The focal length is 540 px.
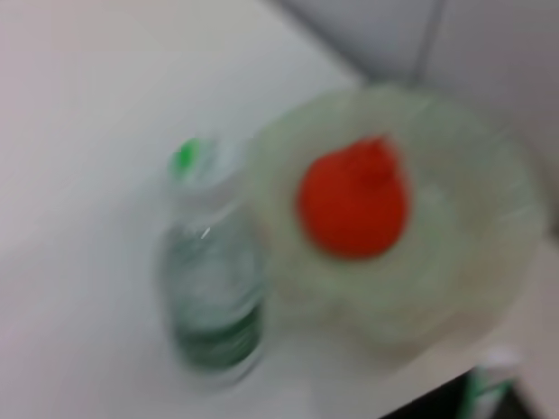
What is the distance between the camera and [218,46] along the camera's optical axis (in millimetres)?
569

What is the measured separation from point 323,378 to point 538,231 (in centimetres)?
18.9

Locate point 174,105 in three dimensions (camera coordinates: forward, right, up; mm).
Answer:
(515, -98, 97)

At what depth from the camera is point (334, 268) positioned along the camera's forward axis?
39.6 centimetres

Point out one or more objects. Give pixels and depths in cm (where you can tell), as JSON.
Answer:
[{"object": "bottle", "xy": [210, 300]}, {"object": "plate", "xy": [444, 264], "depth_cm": 40.8}]

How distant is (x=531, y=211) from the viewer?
0.400 m

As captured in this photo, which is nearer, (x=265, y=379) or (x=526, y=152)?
(x=265, y=379)

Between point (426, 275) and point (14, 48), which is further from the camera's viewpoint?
point (14, 48)

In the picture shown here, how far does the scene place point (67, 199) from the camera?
44.7 cm

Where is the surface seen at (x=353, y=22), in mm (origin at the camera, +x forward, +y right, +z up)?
(553, 75, 189)

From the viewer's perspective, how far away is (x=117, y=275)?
404 mm

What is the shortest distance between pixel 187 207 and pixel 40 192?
4.79 inches

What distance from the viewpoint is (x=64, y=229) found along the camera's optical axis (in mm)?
429

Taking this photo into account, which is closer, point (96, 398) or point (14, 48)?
point (96, 398)

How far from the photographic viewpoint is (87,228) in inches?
16.92

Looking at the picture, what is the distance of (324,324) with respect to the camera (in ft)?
1.250

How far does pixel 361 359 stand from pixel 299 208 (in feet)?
0.388

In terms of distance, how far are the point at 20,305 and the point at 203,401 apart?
0.484ft
